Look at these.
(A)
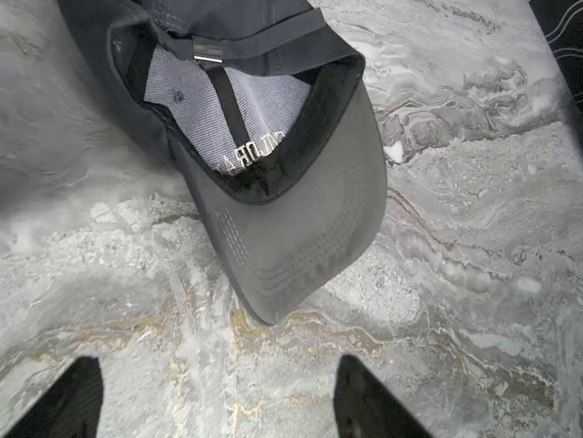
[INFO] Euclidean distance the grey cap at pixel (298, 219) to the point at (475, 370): 20.5 cm
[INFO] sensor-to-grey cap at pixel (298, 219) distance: 24.5 cm
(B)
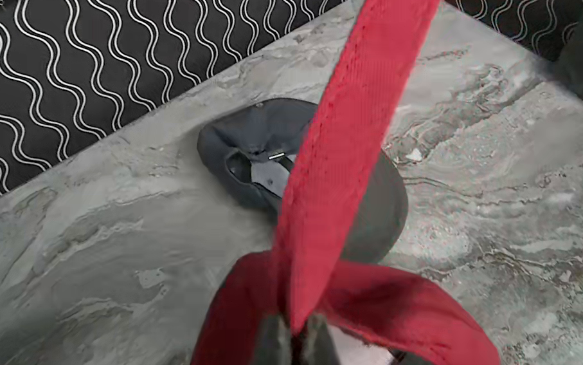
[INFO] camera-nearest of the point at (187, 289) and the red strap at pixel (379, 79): the red strap at pixel (379, 79)
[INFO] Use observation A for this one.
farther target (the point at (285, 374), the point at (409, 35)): the point at (409, 35)
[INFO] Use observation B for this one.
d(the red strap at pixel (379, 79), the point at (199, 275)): 45.2 cm
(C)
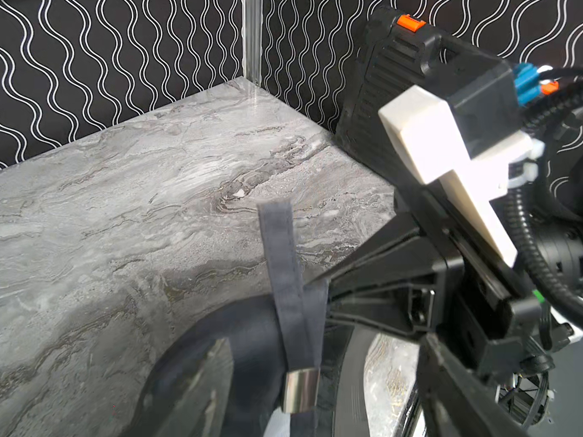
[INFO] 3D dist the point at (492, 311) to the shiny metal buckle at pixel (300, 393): 10.4 cm
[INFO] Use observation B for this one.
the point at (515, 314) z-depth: 47.4 cm
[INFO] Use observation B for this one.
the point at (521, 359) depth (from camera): 45.2 cm
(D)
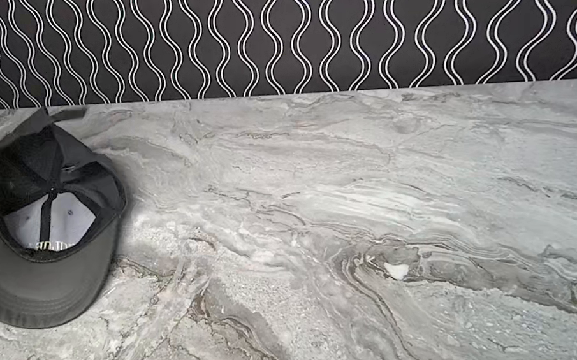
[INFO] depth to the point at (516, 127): 60.7 cm
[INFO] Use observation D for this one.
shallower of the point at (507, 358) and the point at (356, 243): the point at (507, 358)
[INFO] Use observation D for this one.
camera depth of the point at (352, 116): 65.4 cm
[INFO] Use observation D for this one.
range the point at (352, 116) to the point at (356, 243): 22.8 cm
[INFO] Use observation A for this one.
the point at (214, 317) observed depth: 22.9 cm
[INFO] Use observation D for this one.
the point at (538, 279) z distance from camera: 44.2 cm
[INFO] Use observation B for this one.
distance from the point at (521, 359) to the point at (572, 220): 17.3 cm
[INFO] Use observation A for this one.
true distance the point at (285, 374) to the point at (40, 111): 22.8 cm
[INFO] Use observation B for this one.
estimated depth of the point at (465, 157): 57.6 cm
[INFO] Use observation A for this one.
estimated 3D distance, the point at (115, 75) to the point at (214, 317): 15.3 cm
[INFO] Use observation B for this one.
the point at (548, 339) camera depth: 46.0 cm
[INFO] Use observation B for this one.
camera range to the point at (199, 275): 51.3 cm
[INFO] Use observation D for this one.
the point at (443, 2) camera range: 63.9 cm
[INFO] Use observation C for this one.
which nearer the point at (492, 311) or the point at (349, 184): the point at (492, 311)
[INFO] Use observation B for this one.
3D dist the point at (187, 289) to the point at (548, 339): 37.7 cm
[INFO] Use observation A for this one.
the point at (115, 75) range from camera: 17.0 cm
